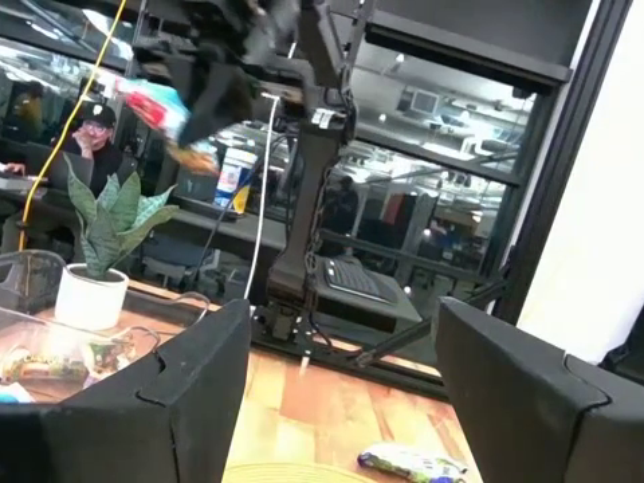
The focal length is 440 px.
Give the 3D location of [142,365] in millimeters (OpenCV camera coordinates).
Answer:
(-29, 20, 69)

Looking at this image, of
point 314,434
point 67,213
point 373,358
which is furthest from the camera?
point 67,213

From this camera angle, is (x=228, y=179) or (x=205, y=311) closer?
(x=205, y=311)

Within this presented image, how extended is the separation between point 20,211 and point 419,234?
273.8 cm

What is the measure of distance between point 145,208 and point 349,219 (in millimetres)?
2935

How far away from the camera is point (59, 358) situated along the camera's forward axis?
17.70 inches

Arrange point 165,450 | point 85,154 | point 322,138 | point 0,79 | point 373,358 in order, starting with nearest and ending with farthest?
point 165,450 < point 322,138 < point 373,358 < point 85,154 < point 0,79

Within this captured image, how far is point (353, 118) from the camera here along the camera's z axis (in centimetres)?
67.2

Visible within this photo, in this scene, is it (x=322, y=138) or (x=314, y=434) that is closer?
(x=314, y=434)

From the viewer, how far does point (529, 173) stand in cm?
350.1

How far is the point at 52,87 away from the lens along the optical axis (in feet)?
10.940

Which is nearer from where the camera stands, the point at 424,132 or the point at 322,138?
the point at 322,138

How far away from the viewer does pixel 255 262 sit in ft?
3.474

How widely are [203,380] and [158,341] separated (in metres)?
0.636

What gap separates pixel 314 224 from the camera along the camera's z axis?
0.722 metres

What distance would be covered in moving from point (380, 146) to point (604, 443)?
357.8 cm

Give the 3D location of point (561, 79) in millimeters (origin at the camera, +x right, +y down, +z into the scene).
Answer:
(1714, -1162, 3237)

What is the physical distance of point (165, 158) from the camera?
1147 mm

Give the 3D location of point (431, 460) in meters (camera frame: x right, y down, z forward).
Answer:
(0.130, 0.262, 0.524)

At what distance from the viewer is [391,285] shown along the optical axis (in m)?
1.404

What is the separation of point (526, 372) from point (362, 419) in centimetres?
59.9

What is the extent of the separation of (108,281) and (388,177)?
3.051 metres

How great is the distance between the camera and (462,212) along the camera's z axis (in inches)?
140.19
